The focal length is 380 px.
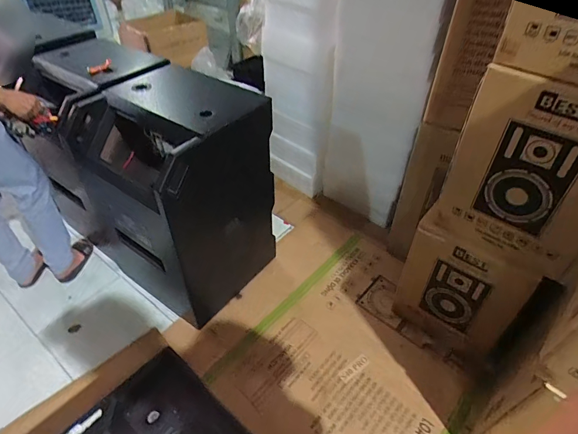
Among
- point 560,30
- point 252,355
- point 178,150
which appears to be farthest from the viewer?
point 252,355

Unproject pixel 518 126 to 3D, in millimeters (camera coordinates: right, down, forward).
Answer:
(580, -227, 960)

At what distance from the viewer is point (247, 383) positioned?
4.607 ft

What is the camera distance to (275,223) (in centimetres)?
200.8

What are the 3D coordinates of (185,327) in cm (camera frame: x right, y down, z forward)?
(-43.9, 46.8, 161.0)

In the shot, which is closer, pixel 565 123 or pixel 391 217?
pixel 565 123

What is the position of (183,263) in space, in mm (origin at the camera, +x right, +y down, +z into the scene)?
(-375, 164, 1355)

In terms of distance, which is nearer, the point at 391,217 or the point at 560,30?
the point at 560,30

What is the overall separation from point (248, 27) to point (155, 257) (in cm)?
137.9

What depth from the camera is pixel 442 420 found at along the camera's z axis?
1413mm

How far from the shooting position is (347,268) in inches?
71.50

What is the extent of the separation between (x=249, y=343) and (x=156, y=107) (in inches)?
37.42

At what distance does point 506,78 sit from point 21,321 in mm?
1959

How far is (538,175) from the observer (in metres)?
0.99

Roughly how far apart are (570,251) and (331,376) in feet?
2.99

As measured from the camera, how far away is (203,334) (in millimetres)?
1584

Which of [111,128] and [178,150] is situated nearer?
[178,150]

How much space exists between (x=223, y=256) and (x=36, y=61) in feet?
3.65

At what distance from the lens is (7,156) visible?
1345 millimetres

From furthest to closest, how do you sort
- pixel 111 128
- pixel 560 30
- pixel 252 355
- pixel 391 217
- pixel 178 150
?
pixel 391 217, pixel 252 355, pixel 111 128, pixel 178 150, pixel 560 30

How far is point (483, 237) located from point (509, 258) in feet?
0.34

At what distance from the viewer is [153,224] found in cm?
124.0

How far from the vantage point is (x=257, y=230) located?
5.267 ft
